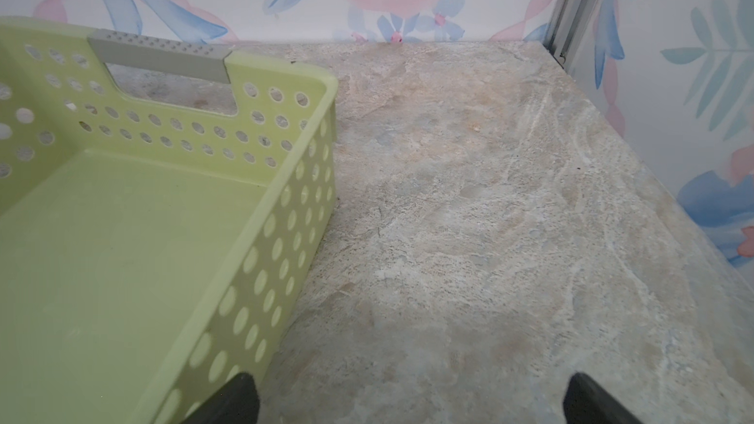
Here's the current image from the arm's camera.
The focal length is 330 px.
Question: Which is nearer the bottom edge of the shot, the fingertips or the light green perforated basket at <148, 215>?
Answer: the fingertips

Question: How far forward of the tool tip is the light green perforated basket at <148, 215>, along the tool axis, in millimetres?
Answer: 123 mm

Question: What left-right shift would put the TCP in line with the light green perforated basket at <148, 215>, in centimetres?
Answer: 17.3 cm left

